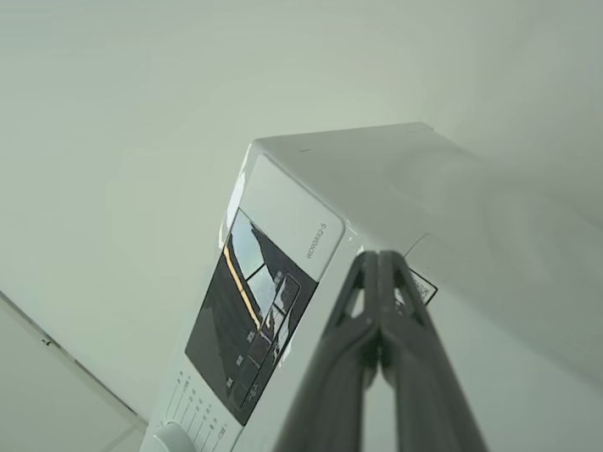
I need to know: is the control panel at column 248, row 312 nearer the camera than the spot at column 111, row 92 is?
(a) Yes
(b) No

(a)

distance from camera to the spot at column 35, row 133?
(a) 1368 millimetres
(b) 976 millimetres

(a)

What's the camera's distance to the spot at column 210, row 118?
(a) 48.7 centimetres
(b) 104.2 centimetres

(b)

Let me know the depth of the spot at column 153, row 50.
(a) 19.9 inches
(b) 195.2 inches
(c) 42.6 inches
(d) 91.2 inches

(c)

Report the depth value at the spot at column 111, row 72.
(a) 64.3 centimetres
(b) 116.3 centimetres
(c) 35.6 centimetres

(b)

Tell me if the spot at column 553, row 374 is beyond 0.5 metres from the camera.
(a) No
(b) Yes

(a)

